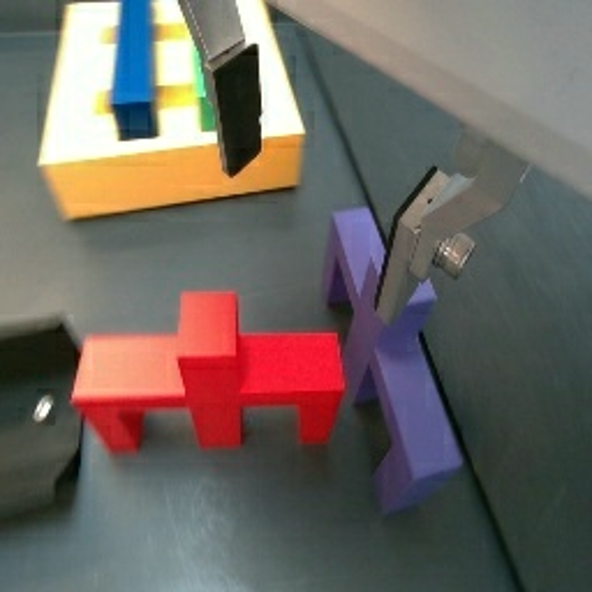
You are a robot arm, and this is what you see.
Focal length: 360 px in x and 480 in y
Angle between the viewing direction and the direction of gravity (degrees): 37
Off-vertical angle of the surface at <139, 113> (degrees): 2
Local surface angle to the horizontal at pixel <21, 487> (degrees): 54
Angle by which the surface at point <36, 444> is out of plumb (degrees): 89
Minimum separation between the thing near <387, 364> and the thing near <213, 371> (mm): 21
